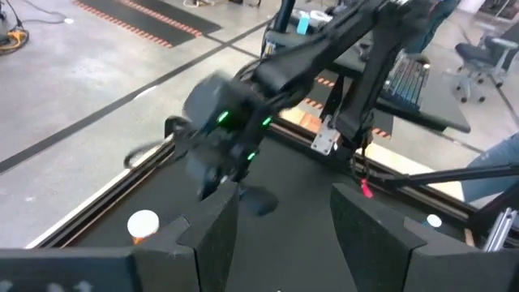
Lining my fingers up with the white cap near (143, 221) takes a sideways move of 19.7 cm left.
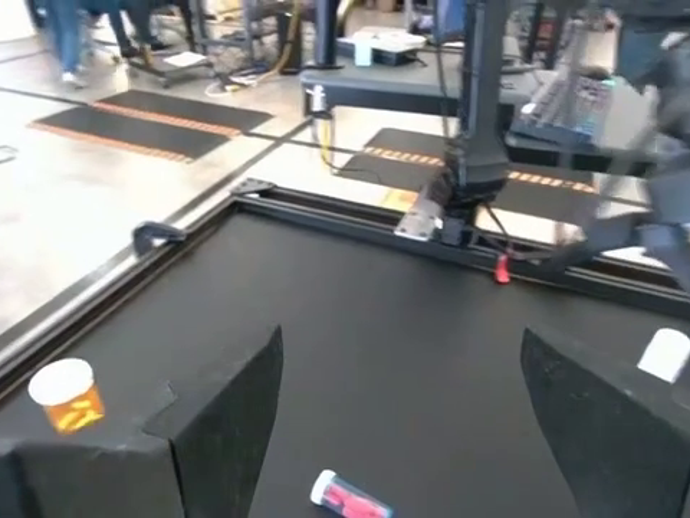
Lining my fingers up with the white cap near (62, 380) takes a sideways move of 26.9 cm left.
